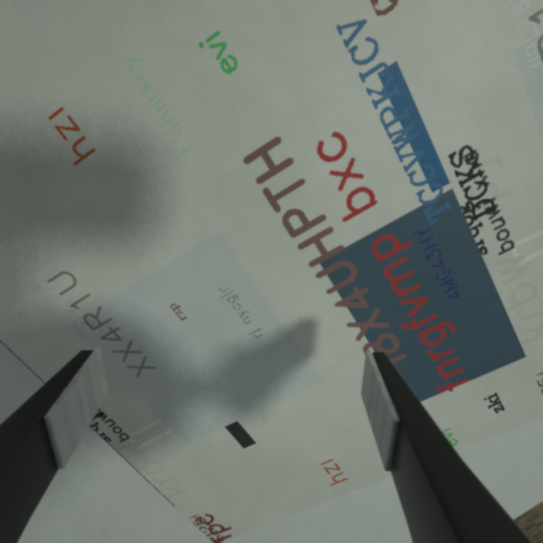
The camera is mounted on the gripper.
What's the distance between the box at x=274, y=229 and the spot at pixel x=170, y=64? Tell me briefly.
Roughly 5.6 centimetres.
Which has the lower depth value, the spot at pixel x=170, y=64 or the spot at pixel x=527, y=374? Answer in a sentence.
That would be the spot at pixel x=170, y=64.
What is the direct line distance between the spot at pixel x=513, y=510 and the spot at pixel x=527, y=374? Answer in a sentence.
I'd say 12.2 centimetres.
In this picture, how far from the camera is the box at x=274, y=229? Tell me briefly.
Somewhere near 12.5 centimetres.
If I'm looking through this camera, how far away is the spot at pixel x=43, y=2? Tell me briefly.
Close to 10.1 centimetres.
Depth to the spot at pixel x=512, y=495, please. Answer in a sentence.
It's roughly 20.9 centimetres from the lens.
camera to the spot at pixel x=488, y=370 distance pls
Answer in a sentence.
The spot at pixel x=488, y=370 sits about 14.5 centimetres away.
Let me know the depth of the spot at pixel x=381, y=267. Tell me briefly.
12.9 centimetres from the camera.
